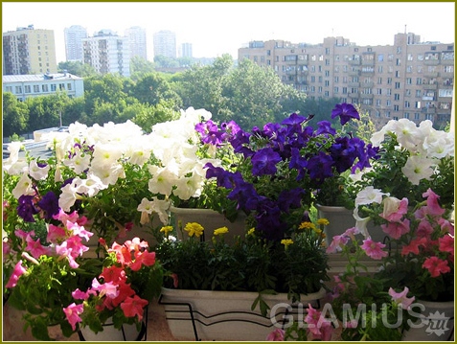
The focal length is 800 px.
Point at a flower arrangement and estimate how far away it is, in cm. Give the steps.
Position in the image: (286, 167)
Endpoints: (217, 186), (361, 140)
Size in pixels = √((361 - 217)² + (186 - 140)²) = 151 px
Actual size ≈ 47.7 cm
Distance = focal length · actual size / size in pixels = 800 · 47.7 / 151 = 252.7 cm
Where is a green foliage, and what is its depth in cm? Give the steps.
Position in the image: (245, 263)
Endpoints: (157, 256), (326, 265)
Size in pixels = √((326 - 157)² + (265 - 256)²) = 169 px
Actual size ≈ 50.5 cm
Distance = focal length · actual size / size in pixels = 800 · 50.5 / 169 = 239.1 cm
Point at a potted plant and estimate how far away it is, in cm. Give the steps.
Position in the image: (238, 280)
Endpoints: (163, 293), (326, 261)
Size in pixels = √((326 - 163)² + (293 - 261)²) = 166 px
Actual size ≈ 49.6 cm
Distance = focal length · actual size / size in pixels = 800 · 49.6 / 166 = 239.0 cm
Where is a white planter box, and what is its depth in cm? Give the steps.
Position in the image: (226, 313)
Endpoints: (165, 313), (318, 306)
Size in pixels = √((318 - 165)² + (313 - 306)²) = 153 px
Actual size ≈ 45.8 cm
Distance = focal length · actual size / size in pixels = 800 · 45.8 / 153 = 239.5 cm
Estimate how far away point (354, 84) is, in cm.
293.2
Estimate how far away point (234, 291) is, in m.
2.368
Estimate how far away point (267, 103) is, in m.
2.987
